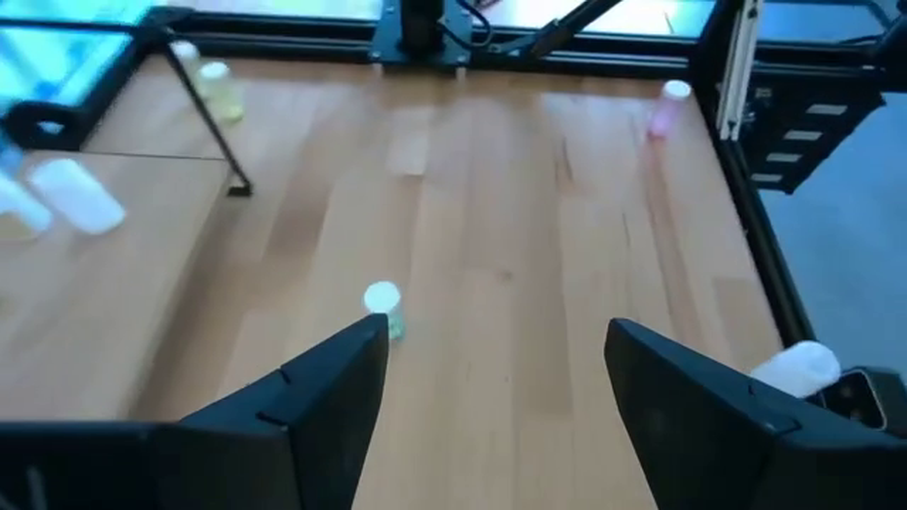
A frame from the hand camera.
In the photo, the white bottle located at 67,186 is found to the left of the gripper.
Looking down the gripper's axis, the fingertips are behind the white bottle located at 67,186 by 24.6 centimetres.
